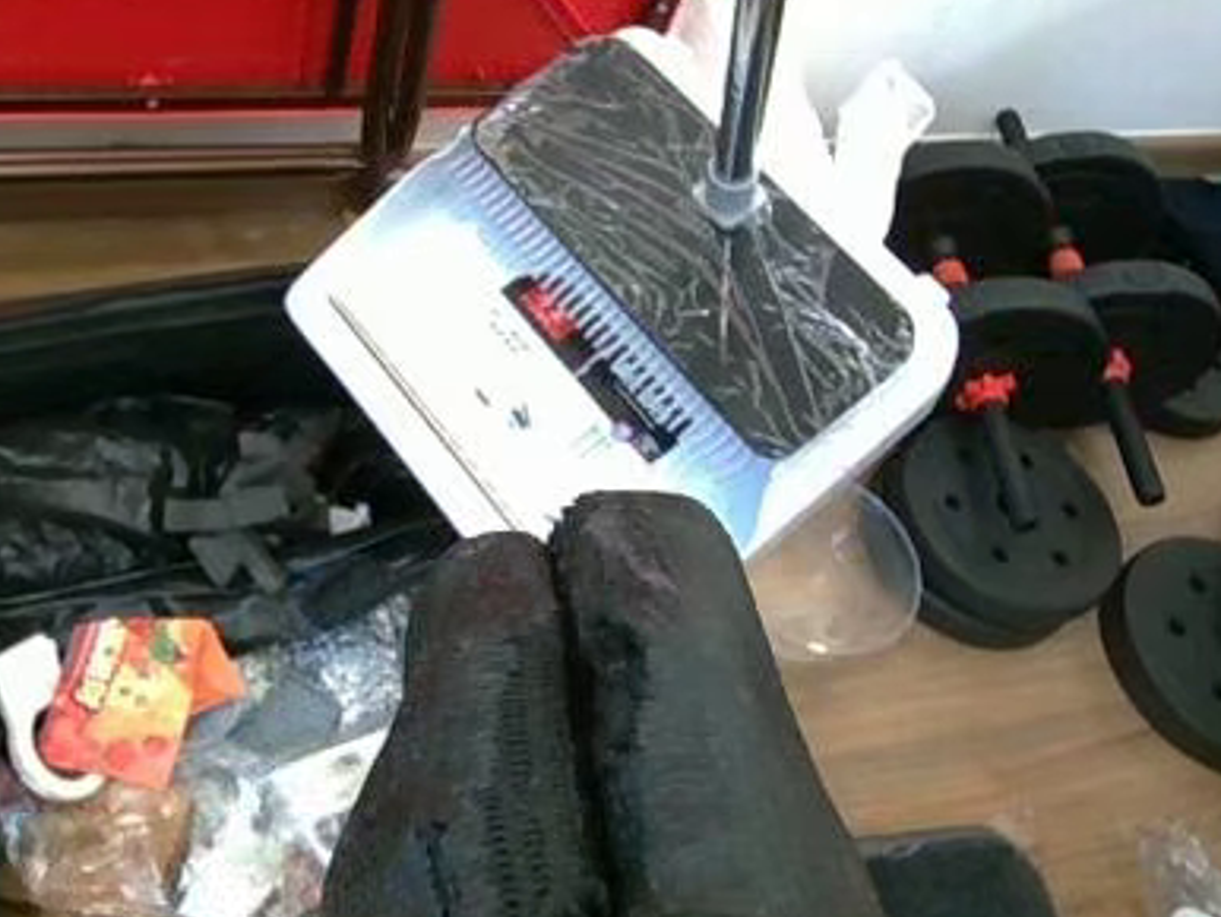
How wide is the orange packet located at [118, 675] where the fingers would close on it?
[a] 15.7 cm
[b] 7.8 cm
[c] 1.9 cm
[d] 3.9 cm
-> [b]
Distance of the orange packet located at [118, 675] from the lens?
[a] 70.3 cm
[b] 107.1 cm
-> [a]
